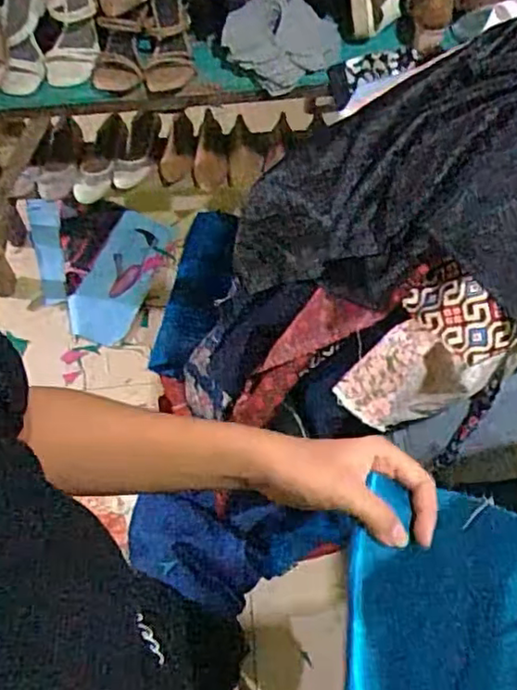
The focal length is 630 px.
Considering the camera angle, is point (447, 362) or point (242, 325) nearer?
point (447, 362)

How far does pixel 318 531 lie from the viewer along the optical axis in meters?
1.257

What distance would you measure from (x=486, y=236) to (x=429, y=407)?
239mm

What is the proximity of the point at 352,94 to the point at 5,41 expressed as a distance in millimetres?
639

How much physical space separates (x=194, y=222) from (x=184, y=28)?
2.188 feet

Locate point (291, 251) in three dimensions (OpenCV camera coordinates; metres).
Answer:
(0.044, -0.125, 0.841)

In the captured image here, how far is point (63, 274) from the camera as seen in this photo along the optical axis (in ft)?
5.507

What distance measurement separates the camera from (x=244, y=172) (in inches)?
65.30

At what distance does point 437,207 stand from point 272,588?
91.3 cm

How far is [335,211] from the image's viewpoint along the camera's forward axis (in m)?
0.754

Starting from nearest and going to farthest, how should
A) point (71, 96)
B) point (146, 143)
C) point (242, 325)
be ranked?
point (242, 325) < point (71, 96) < point (146, 143)

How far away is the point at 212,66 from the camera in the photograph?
113.2 centimetres

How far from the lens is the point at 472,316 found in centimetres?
68.4

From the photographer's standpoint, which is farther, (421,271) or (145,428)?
(421,271)

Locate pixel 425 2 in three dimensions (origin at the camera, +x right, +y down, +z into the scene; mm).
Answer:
(295, -603, 1082)

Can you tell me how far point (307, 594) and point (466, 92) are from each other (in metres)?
1.006

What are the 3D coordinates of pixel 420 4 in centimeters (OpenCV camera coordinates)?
(28.6, -60.3, 108.8)

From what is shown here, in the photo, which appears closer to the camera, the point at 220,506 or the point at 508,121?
the point at 508,121

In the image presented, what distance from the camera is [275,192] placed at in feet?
2.686

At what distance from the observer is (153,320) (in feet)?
5.332

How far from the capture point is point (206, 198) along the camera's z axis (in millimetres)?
1767

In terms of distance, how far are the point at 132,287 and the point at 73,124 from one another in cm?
42.8

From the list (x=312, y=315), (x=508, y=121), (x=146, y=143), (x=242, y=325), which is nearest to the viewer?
(x=508, y=121)
